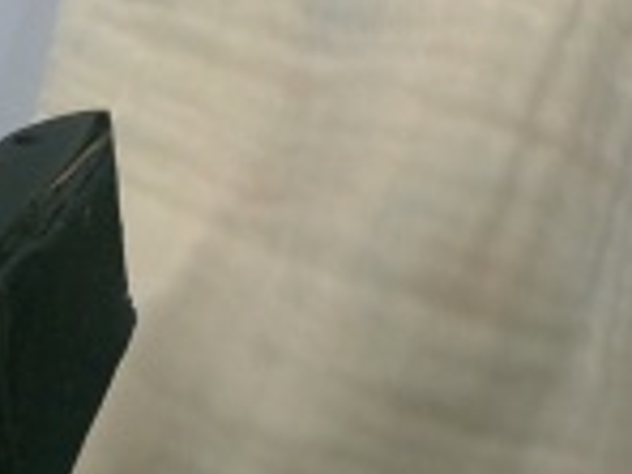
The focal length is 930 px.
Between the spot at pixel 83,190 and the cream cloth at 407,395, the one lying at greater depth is the cream cloth at 407,395.
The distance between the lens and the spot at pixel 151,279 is 164 mm.
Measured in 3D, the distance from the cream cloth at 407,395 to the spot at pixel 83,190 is 66 mm.
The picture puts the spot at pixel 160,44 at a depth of 170 mm.
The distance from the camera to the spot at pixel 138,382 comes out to 159 mm.
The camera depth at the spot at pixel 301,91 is 161 mm.
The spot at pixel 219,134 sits 166 mm from the camera.
